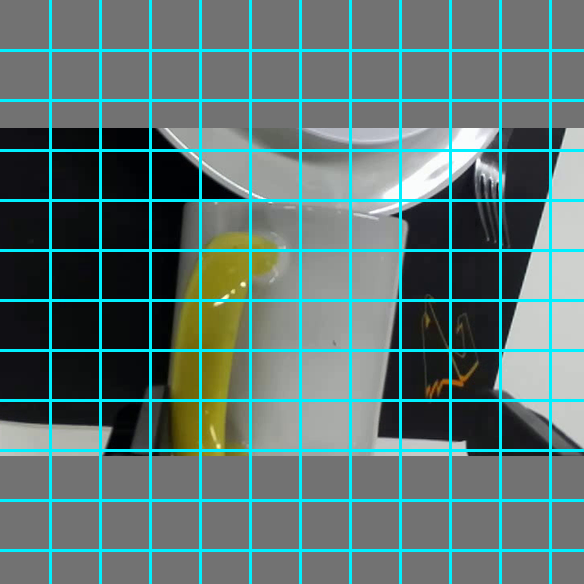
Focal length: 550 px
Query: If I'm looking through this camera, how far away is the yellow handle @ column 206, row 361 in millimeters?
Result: 153 mm
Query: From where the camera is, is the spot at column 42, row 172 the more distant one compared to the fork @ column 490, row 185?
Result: No
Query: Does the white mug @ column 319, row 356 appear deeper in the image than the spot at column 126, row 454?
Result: Yes
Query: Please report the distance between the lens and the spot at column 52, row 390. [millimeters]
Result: 207 mm
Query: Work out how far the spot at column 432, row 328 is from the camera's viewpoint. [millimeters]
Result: 322 mm
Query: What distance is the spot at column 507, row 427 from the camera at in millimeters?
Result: 149 mm
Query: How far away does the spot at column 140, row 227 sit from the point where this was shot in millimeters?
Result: 220 mm
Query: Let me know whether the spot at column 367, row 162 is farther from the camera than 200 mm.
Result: Yes
